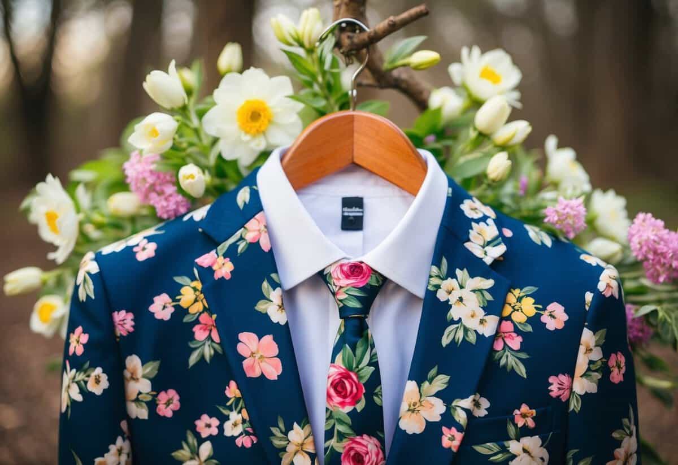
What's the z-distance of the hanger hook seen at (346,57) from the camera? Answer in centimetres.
Looks like 68.7 centimetres.

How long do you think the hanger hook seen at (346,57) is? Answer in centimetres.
That's around 8.3 centimetres.

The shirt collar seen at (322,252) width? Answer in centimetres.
That'd be about 14.6 centimetres.

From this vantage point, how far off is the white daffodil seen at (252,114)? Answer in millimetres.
Around 670 millimetres.

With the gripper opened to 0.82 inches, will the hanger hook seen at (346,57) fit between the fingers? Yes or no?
no

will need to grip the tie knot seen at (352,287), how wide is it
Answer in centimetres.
The tie knot seen at (352,287): about 4.9 centimetres.

